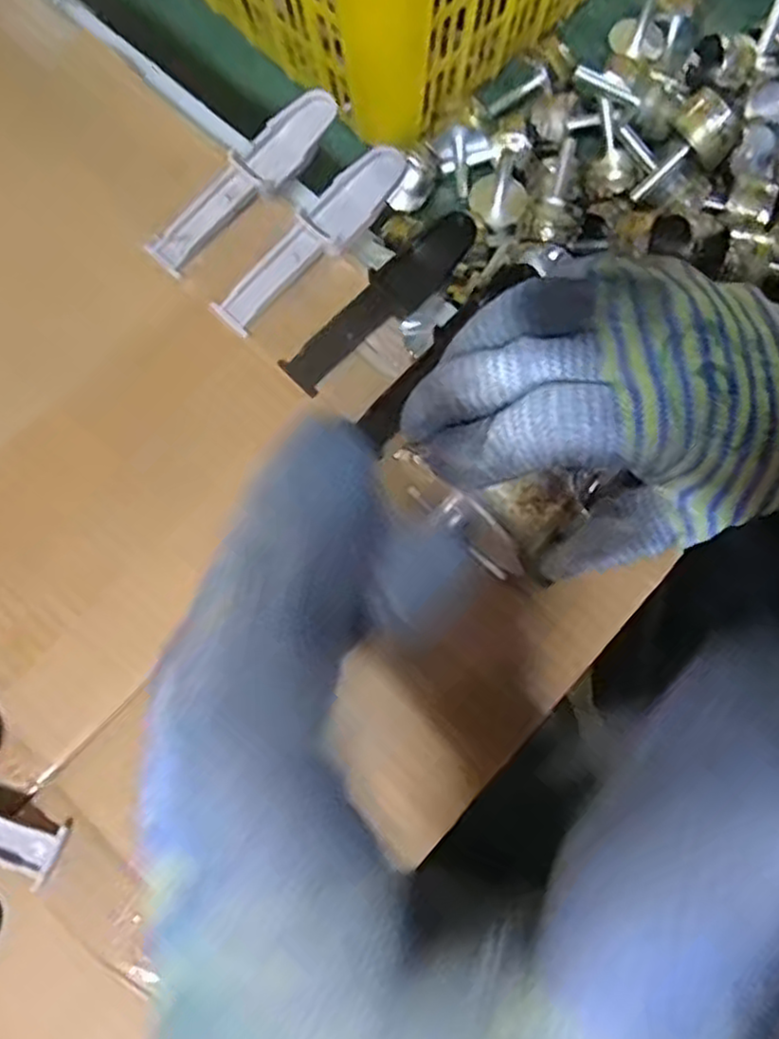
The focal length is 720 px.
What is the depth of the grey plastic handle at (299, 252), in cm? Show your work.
Endpoints: (229, 326), (403, 152)
Physical size ≈ 10.7 cm
Size in the image = √((403 − 229)² + (326 − 152)²) = 246 px
Depth = focal length × physical size ÷ size in the image = 720 × 10.7 ÷ 246 = 31.3 cm
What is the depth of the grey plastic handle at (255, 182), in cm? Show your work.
Endpoints: (162, 268), (333, 98)
Physical size ≈ 10.7 cm
Size in the image = √((333 − 162)² + (268 − 98)²) = 241 px
Depth = focal length × physical size ÷ size in the image = 720 × 10.7 ÷ 241 = 32.0 cm
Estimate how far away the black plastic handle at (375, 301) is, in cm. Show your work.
Endpoints: (289, 378), (475, 223)
Physical size ≈ 10.3 cm
Size in the image = √((475 − 289)² + (378 − 223)²) = 242 px
Depth = focal length × physical size ÷ size in the image = 720 × 10.3 ÷ 242 = 30.6 cm
